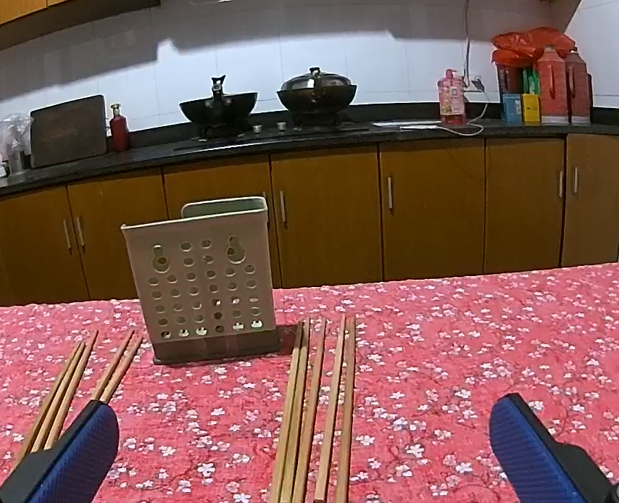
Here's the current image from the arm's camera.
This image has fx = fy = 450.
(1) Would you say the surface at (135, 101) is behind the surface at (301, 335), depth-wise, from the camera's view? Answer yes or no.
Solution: Yes.
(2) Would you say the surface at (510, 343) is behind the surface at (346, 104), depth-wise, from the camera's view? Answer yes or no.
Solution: No.
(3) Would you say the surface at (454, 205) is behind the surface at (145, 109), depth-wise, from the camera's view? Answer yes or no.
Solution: No.
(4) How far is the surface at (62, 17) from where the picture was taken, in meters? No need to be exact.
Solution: Approx. 1.6 m.
